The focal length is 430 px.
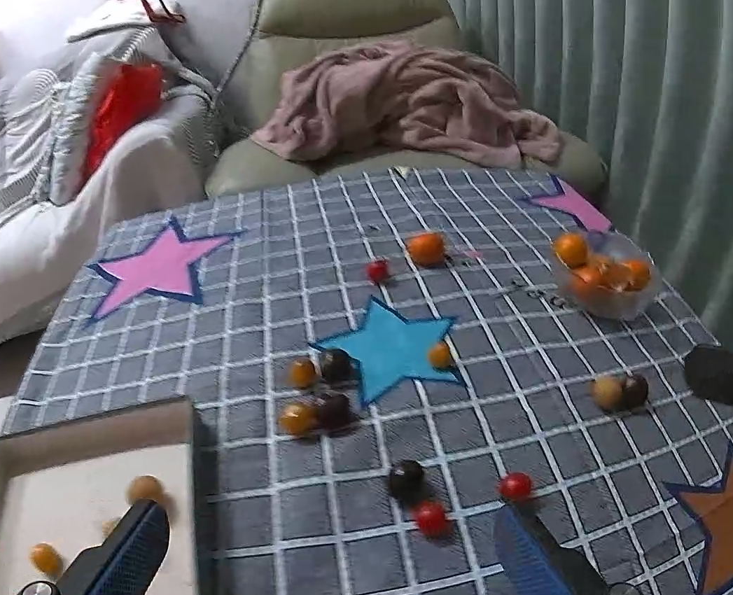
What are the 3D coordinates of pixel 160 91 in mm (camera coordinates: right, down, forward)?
(-629, -700, 1172)

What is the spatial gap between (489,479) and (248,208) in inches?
19.42

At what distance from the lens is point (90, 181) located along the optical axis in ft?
2.898

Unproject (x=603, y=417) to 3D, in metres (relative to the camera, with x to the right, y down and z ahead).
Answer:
(0.191, 0.086, 0.298)

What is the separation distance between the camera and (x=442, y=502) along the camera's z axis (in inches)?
9.89

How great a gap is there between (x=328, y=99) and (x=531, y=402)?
829mm

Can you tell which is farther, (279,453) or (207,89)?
(207,89)

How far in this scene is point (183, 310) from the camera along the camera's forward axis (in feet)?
1.395

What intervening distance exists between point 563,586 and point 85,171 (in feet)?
4.265

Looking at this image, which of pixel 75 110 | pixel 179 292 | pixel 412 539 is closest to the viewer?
pixel 412 539

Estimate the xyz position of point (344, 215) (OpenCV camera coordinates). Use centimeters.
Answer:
(-2.7, -10.9, 56.5)

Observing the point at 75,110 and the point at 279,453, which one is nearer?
the point at 279,453

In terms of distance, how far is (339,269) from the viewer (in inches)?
18.23

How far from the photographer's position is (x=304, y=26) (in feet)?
4.040

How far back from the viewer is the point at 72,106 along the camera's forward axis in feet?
2.968

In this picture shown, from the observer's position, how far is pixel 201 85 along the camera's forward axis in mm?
1342

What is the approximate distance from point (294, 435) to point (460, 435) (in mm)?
120

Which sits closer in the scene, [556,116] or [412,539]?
[412,539]

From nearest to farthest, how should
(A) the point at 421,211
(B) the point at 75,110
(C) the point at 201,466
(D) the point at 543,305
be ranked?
(C) the point at 201,466 < (D) the point at 543,305 < (A) the point at 421,211 < (B) the point at 75,110

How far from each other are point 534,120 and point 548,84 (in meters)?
0.316

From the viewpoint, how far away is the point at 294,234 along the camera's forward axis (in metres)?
0.534

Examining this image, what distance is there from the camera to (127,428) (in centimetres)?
28.6

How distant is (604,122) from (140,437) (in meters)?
1.188
